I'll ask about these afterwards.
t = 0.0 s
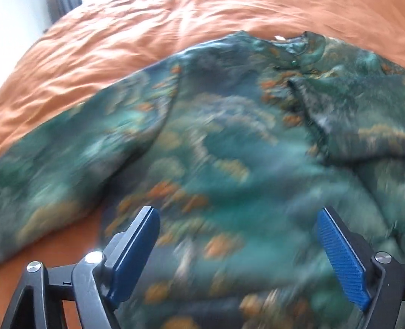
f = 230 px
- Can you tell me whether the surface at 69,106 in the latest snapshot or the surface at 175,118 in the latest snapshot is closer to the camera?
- The surface at 175,118 in the latest snapshot.
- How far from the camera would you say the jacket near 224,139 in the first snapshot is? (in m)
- It's about 0.24 m away.
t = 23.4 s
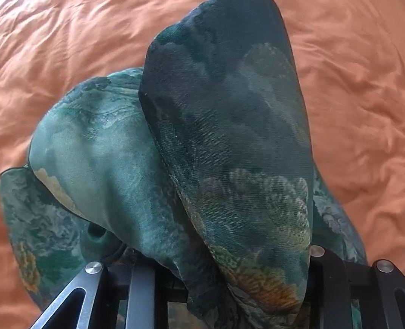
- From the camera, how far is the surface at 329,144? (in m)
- Maybe 0.31 m.
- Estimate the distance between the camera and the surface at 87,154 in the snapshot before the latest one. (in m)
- Its depth is about 0.24 m.
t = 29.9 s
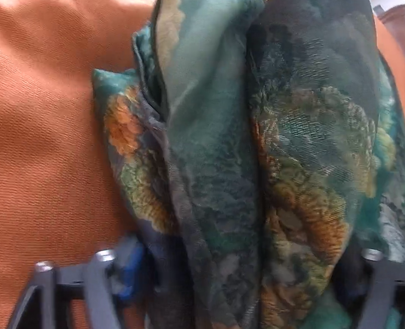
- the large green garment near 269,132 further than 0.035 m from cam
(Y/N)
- Y
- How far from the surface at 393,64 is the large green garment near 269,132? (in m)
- My estimate is 1.25 m.
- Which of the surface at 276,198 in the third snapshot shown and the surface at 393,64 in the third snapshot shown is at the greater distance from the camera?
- The surface at 393,64 in the third snapshot shown, it's more distant.
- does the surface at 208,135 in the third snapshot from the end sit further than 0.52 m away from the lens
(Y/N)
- N
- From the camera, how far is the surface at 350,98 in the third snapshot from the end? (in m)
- 0.26 m.
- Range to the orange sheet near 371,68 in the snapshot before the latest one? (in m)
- The camera is 0.37 m from the orange sheet near 371,68 in the snapshot before the latest one.
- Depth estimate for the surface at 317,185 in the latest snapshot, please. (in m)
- Roughly 0.07 m.
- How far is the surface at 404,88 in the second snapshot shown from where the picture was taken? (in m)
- Roughly 0.37 m.
